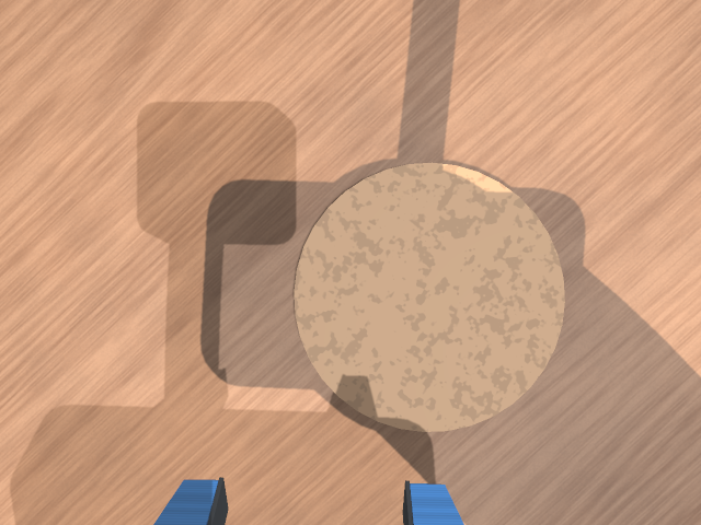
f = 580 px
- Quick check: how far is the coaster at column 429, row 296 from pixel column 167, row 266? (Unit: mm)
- 92 mm
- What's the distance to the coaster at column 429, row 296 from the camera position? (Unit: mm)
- 194 mm
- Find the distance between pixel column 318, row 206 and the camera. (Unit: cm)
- 20.1 cm
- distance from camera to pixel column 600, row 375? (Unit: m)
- 0.195 m
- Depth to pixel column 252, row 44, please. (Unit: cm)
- 20.2 cm
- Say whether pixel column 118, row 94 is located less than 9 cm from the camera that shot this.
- no
